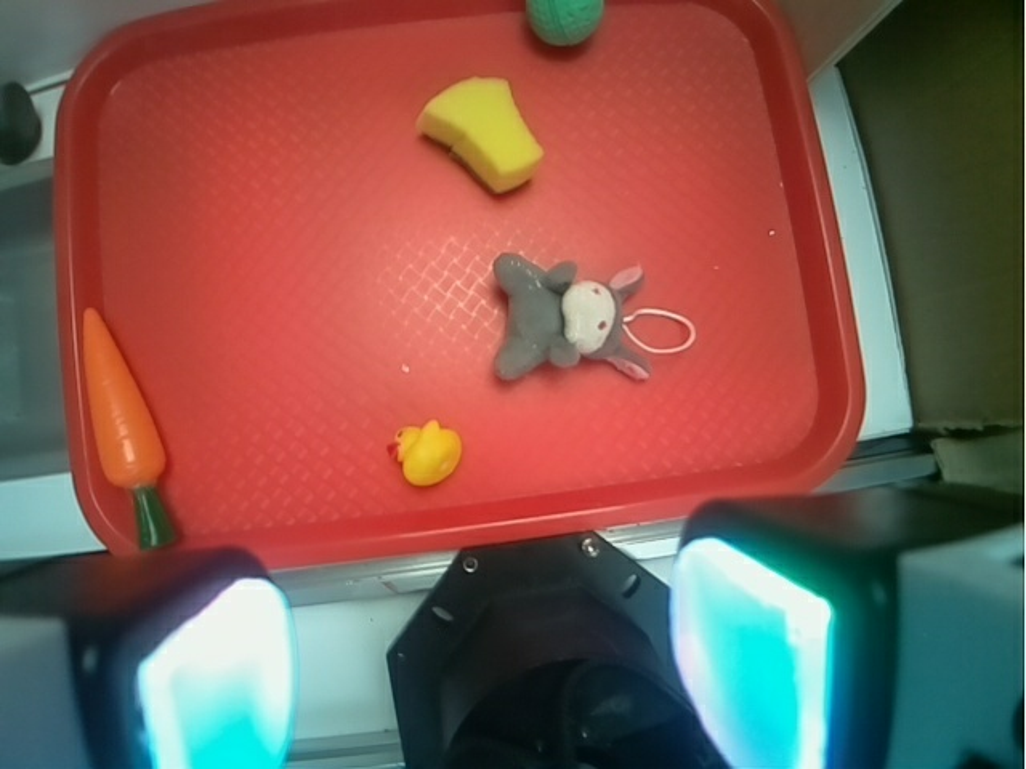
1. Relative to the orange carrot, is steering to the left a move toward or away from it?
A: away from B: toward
B
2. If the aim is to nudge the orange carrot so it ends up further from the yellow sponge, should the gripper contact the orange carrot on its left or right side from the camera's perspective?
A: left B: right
B
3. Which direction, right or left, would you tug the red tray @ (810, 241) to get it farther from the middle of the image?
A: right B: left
A
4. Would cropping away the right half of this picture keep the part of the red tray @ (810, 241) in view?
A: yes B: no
B
